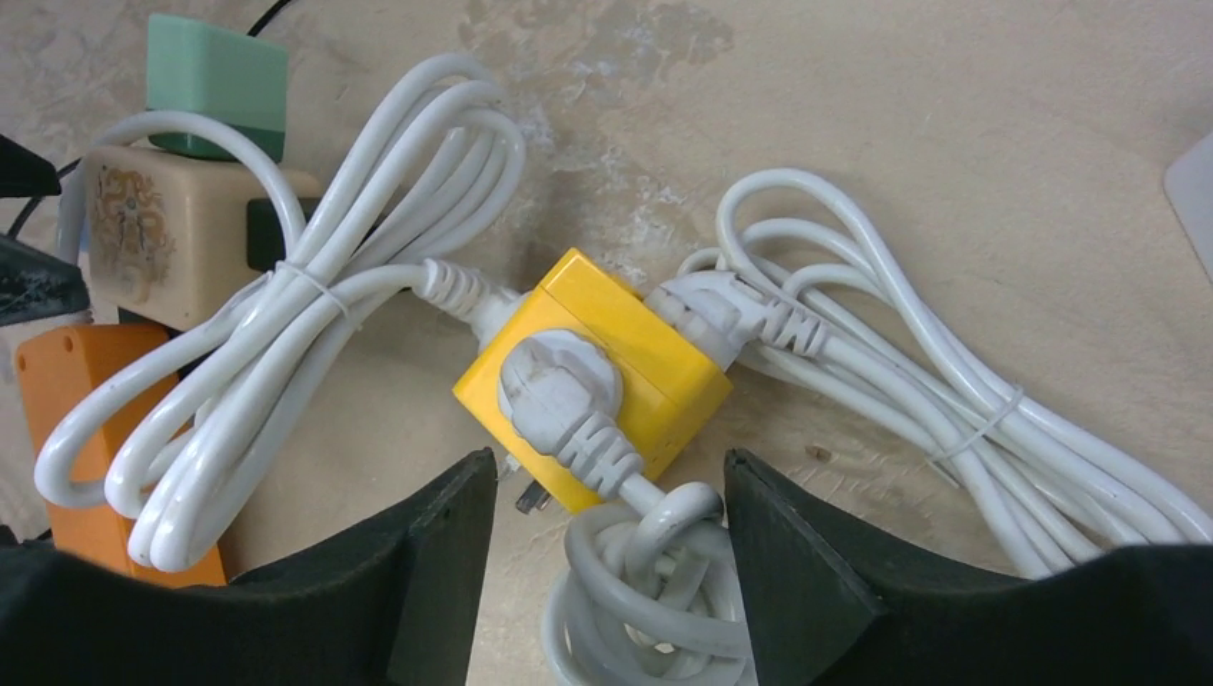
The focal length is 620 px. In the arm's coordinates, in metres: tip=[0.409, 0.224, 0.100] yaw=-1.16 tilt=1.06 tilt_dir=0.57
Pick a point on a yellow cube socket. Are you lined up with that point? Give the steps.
Yellow cube socket: pixel (675, 385)
Going straight down, the gripper lands at: (609, 461)
Gap right in the picture ≈ 0.012 m
Gap up in the picture ≈ 0.021 m
Picture right, in the arm's axes = (cos(yaw), sin(yaw)) = (cos(-1.16), sin(-1.16)) = (0.399, -0.917)
Picture up, in the arm's axes = (-sin(yaw), cos(yaw)) = (0.917, 0.399)
Move = gap right × picture right + gap up × picture up = 0.012 × (0.399, -0.917) + 0.021 × (0.917, 0.399) = (0.024, -0.003) m
New position = tip + move = (0.409, 0.224) + (0.024, -0.003) = (0.433, 0.221) m
Length of the move = √(0.024² + (-0.003)²) = 0.024 m
Lined up (within 0.02 m)? 0.024 ≥ 0.02, so no
